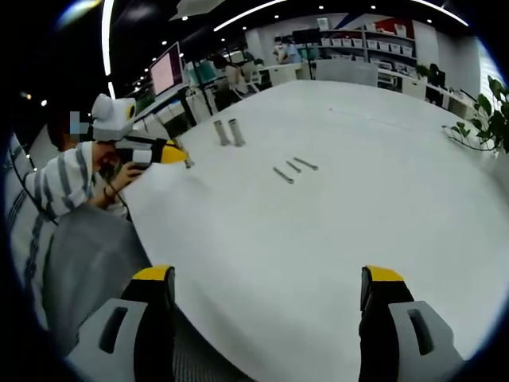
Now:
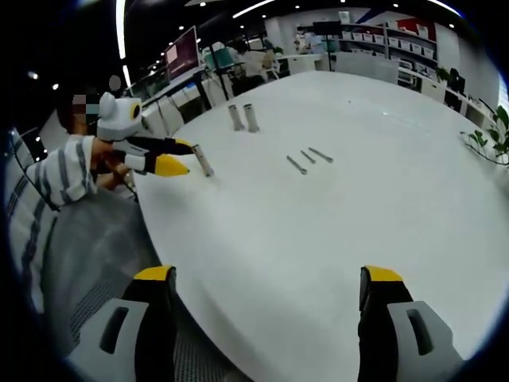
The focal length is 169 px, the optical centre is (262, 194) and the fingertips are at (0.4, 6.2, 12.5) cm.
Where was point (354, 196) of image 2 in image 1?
[341, 200]
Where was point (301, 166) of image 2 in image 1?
[287, 176]
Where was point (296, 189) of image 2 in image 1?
[284, 199]
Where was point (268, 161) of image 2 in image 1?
[255, 173]
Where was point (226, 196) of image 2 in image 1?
[216, 208]
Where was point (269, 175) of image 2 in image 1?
[257, 186]
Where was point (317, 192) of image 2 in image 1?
[305, 200]
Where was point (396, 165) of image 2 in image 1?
[381, 167]
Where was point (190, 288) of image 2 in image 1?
[189, 297]
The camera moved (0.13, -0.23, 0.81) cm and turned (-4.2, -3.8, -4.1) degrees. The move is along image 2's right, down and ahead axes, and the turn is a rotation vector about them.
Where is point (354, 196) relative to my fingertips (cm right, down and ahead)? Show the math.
Match in image 1: (341, 200)
Lens distortion: too large to triangulate
Depth by eye ≈ 19.7 cm
Right of the camera ≈ 12.0 cm
Down from the camera ≈ 0.2 cm
Offset = (right, down, depth) - fingertips = (12.0, 0.2, 19.7) - (0.4, 6.2, 12.5) = (11.6, -6.0, 7.2) cm
Is that point where the fingertips would close? no
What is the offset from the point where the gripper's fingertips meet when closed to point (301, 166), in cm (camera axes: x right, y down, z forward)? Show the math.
Match in image 1: (287, 176)
Lens distortion: small
Corrected for the turn = (287, 176) rotated by (4.2, 3.8, 4.1) degrees = (301, 165)
Parallax in y = 165 - 166 = -1 px, too small to triangulate
Depth by eye ≈ 25.5 cm
Right of the camera = (x - centre x) * depth / focal length = (301 - 262) * 25.5 / 169 = 5.9 cm
Down from the camera = (y - centre y) * depth / focal length = (166 - 194) * 25.5 / 169 = -4.2 cm
Offset = (right, down, depth) - fingertips = (5.9, -4.2, 25.5) - (0.4, 6.2, 12.5) = (5.5, -10.4, 13.0) cm
Is that point where the fingertips would close? no
